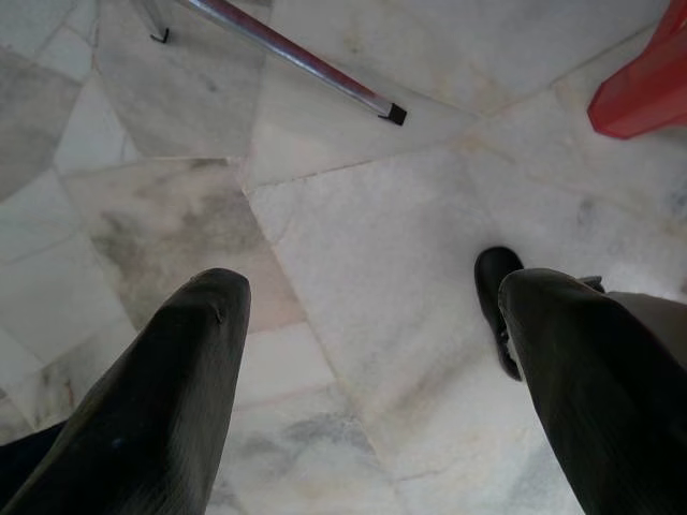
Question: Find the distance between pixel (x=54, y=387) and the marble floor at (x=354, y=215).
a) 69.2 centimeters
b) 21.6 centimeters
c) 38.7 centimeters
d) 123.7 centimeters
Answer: a) 69.2 centimeters

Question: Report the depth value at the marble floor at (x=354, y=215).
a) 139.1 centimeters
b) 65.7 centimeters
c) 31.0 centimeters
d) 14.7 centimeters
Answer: b) 65.7 centimeters

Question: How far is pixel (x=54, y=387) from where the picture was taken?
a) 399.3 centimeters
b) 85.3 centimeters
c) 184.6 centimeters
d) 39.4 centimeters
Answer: b) 85.3 centimeters

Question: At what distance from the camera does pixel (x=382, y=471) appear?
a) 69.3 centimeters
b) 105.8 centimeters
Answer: a) 69.3 centimeters

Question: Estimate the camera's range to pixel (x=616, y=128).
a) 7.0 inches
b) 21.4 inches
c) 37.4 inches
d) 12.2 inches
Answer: b) 21.4 inches

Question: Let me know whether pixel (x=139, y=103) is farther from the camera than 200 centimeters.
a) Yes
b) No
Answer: b) No

